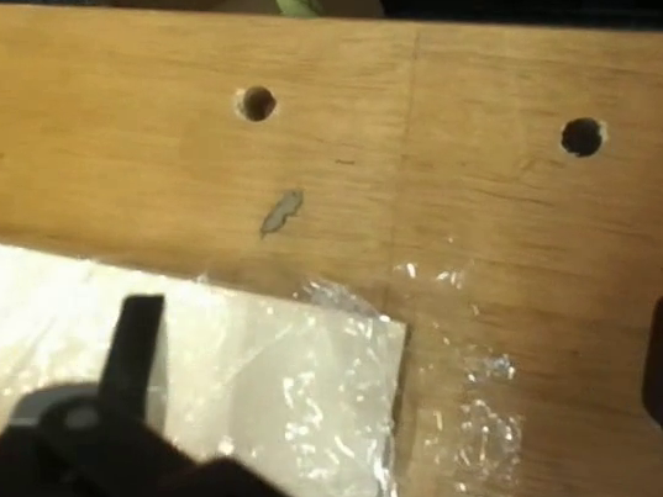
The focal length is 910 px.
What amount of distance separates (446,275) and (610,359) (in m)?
0.041

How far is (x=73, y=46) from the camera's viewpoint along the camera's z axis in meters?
0.247

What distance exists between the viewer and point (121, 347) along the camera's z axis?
0.440 ft

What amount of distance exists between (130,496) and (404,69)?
15.3cm

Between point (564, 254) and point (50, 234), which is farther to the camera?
point (50, 234)

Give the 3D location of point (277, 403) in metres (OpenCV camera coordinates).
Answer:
(-0.013, 0.036, 0.214)

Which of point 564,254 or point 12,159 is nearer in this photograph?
point 564,254

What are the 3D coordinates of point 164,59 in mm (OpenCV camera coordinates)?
(-45, -51, 240)

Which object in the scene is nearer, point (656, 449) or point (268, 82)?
point (656, 449)

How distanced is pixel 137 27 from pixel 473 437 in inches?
5.43

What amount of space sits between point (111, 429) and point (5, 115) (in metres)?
0.168

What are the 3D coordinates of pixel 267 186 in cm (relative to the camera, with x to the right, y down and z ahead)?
(-1.7, -1.6, 23.4)

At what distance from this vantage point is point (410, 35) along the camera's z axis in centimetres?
22.4

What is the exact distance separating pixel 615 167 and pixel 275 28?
9.0 cm

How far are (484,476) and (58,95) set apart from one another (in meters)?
0.151

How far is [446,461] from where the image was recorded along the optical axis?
22.4 cm

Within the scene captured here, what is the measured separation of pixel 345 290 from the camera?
0.752 ft

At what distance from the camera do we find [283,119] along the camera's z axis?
0.232m

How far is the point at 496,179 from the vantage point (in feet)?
0.722

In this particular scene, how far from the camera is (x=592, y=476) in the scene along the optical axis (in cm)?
21.6

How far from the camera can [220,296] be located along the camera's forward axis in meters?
0.215
